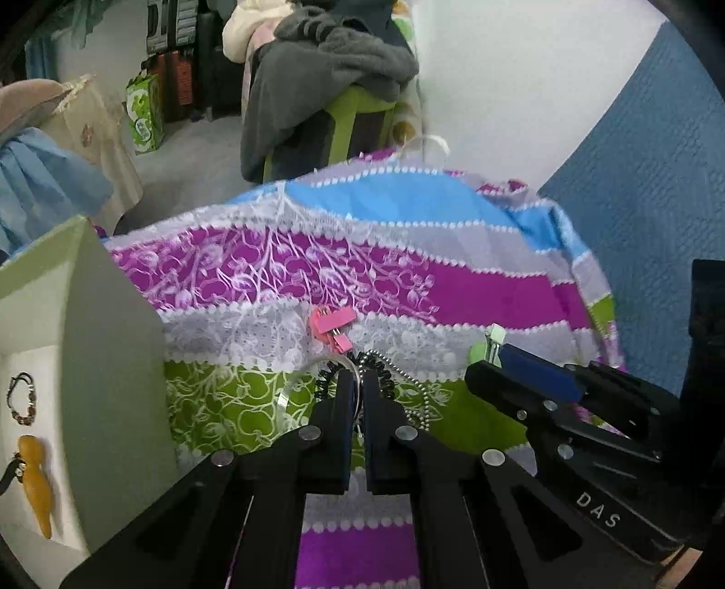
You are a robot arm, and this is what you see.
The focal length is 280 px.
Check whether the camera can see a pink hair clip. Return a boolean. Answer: True
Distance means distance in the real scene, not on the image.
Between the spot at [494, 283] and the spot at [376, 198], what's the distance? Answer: 14.8 cm.
